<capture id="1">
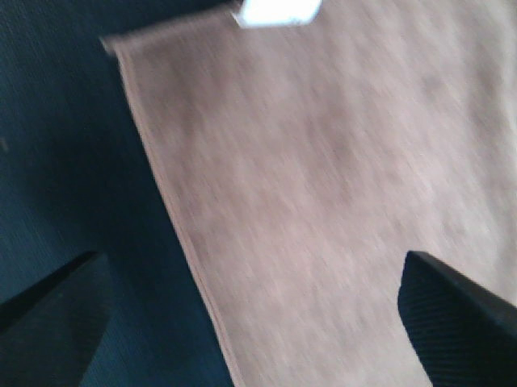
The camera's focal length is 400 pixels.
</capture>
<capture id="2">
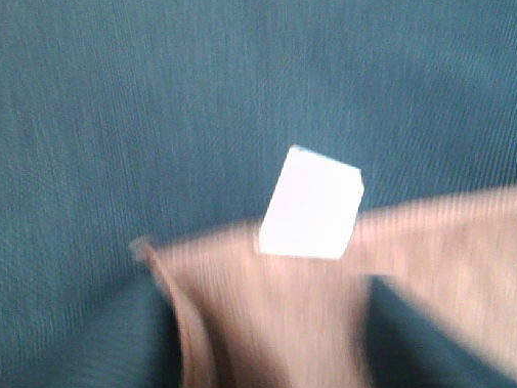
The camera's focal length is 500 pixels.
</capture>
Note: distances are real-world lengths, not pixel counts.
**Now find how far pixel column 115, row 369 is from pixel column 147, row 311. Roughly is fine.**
approx. 2 centimeters

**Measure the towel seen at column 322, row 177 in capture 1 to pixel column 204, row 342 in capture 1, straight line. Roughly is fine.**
approx. 10 centimeters

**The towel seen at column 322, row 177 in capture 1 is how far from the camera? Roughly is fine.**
approx. 19 centimeters

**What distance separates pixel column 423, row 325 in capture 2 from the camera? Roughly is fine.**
approx. 9 centimeters

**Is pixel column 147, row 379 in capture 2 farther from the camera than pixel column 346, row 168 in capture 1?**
no

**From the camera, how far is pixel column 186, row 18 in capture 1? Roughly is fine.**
approx. 16 centimeters

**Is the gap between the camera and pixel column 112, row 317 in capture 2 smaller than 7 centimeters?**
no

